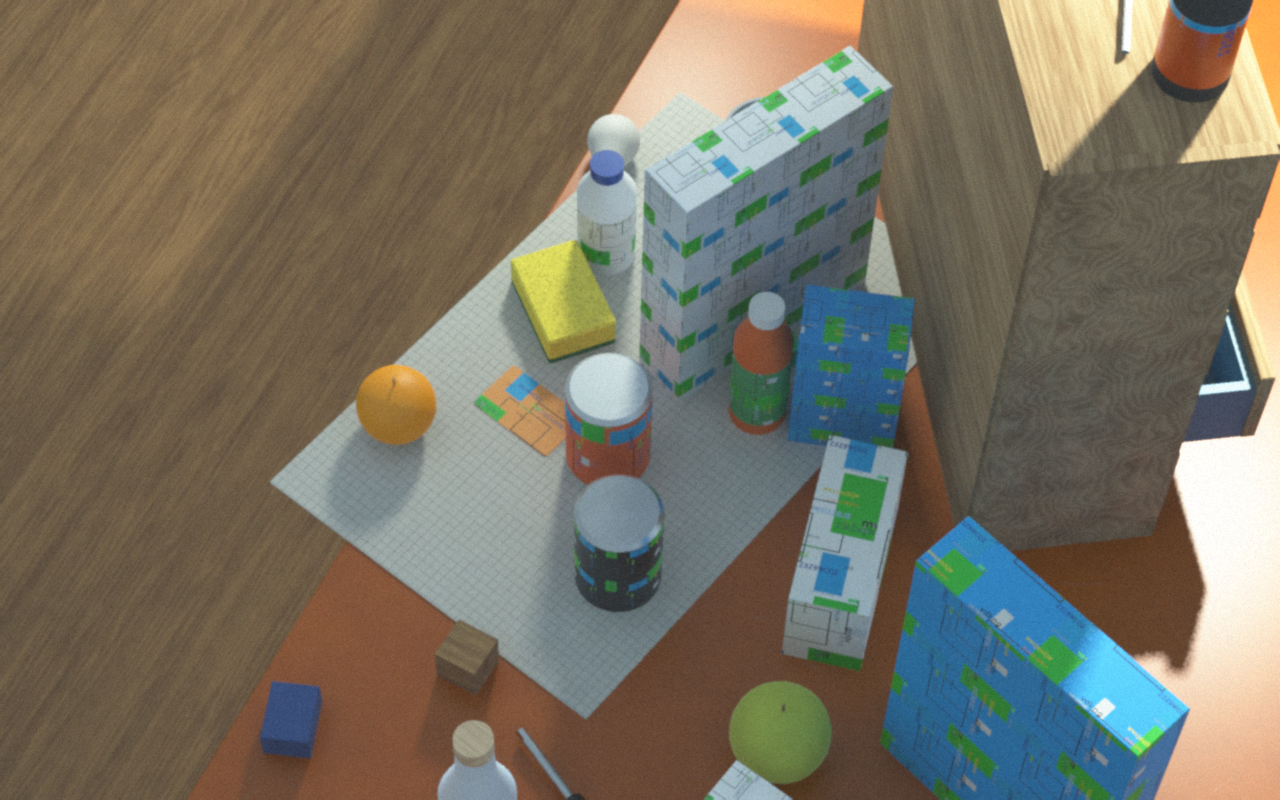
**Question:** Give me the direct distance from the box at <1018, 688> to the bottle at <761, 367>. Measure in m. A rough figure will do. Just the number.
**Answer:** 0.4

**Question:** Please report the distance between the lens and the point at <893, 412>. Measure in m. A rough figure will do. Just the number.
**Answer:** 2.4

**Question:** What's the depth to the sponge at <563, 301>, in m? A rough figure will do. Just the number.
**Answer:** 2.5

**Question:** How far is the point at <789, 260> from me, looking through this camera, in m? A rough figure will do. Just the number.
**Answer:** 2.4

